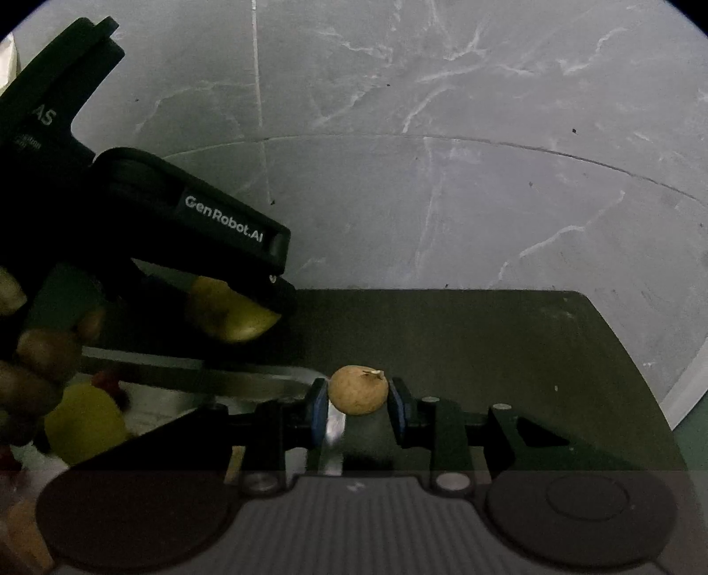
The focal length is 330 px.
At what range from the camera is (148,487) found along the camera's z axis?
0.04 metres

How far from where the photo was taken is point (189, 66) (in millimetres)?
175

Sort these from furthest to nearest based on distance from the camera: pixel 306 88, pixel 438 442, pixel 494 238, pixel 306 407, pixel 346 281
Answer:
pixel 346 281, pixel 494 238, pixel 306 88, pixel 306 407, pixel 438 442

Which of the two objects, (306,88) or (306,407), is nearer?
(306,407)

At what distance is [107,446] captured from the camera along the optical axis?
0.427 ft

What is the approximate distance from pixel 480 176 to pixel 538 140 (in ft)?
0.20

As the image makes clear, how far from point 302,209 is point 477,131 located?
152mm

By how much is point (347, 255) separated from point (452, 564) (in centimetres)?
26.1

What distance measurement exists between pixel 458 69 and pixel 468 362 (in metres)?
0.21

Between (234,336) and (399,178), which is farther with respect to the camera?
(399,178)

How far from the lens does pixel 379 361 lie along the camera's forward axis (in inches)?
8.94

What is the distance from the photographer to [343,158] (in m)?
0.23

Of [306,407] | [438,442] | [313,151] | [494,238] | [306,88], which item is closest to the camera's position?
[438,442]

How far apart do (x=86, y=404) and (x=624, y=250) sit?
46.4 centimetres

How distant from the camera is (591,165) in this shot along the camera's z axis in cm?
21.1

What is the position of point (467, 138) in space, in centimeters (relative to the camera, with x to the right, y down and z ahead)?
(8.1, -12.8, 21.4)

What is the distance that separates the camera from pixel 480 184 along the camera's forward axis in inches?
9.26

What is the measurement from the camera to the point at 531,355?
0.736ft

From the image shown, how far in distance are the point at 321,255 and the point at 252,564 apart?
0.26m

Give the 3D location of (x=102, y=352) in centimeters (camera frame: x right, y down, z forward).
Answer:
(-21.8, 3.8, 21.2)

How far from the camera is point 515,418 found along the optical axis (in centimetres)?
8.2

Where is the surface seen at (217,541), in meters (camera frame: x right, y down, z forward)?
(-0.021, 0.035, 0.036)
